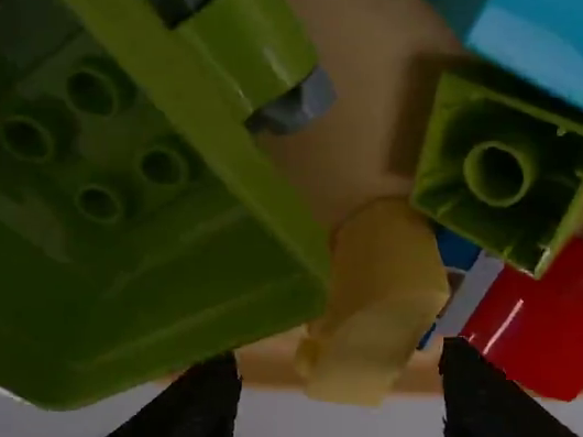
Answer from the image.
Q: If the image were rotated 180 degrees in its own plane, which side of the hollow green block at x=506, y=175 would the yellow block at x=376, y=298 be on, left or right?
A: right
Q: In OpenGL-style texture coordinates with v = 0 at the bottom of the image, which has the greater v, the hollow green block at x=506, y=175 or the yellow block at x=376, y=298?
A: the hollow green block
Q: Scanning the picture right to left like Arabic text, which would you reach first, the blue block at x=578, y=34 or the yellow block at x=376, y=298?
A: the blue block
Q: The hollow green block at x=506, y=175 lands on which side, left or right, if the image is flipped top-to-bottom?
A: right
